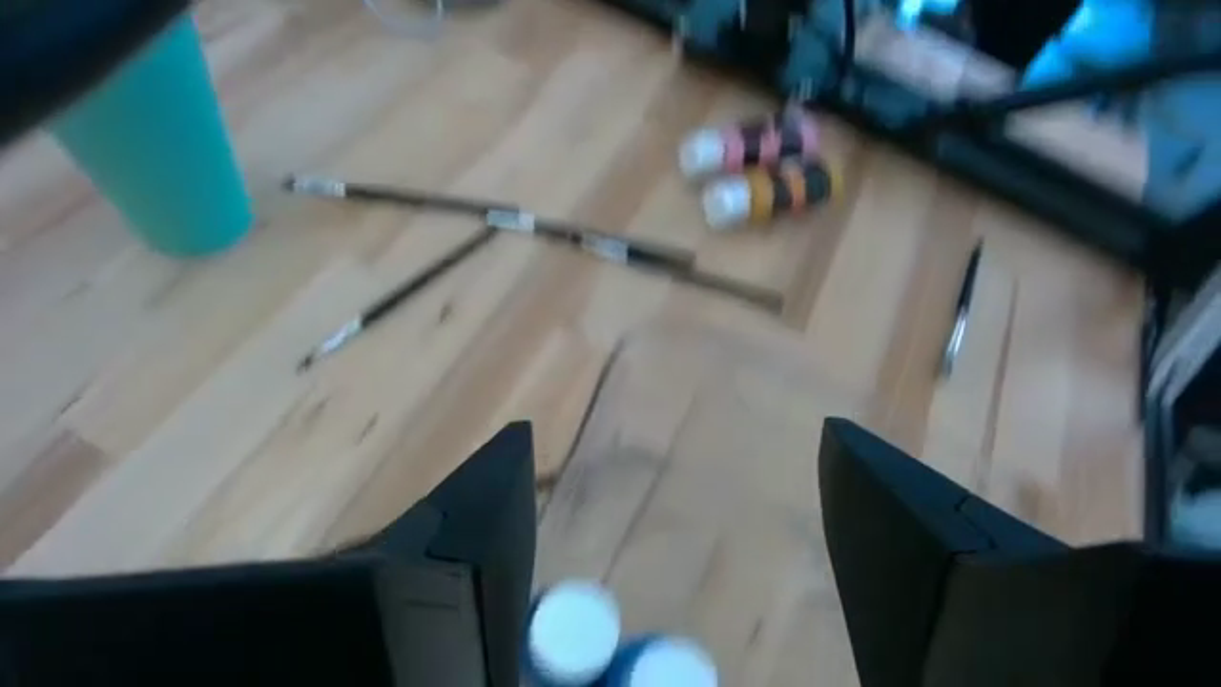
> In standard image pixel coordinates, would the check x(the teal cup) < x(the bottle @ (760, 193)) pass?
Yes.
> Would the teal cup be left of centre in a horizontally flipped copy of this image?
No.
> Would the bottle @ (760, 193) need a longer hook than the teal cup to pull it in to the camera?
Yes.
